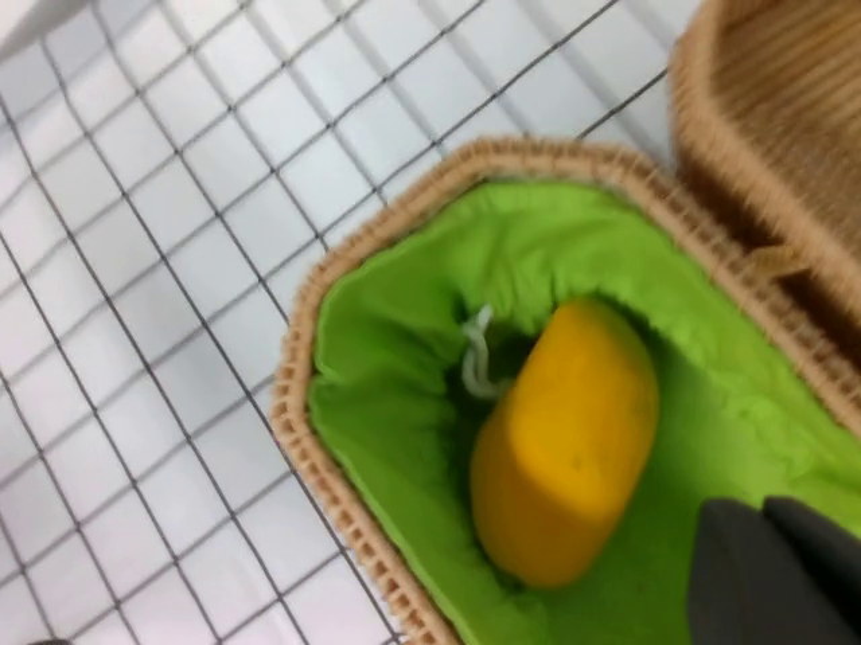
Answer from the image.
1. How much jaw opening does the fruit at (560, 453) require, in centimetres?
6.1 centimetres
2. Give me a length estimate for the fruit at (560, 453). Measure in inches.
4.2 inches
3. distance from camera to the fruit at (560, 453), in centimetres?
30.3 centimetres
